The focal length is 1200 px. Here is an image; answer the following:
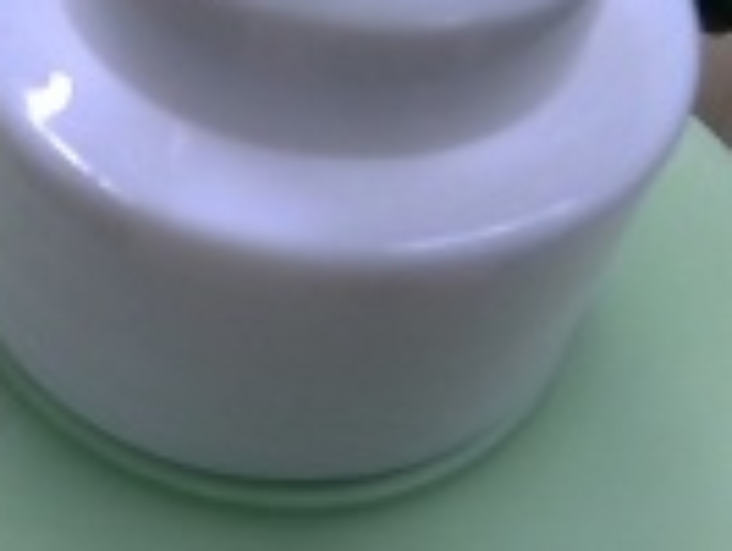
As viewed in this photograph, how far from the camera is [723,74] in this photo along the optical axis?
1.318 feet

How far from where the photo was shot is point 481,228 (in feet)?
0.185

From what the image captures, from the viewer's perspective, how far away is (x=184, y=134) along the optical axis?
0.055 m

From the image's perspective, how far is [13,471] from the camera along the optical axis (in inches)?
2.64

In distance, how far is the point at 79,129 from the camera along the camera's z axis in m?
0.054
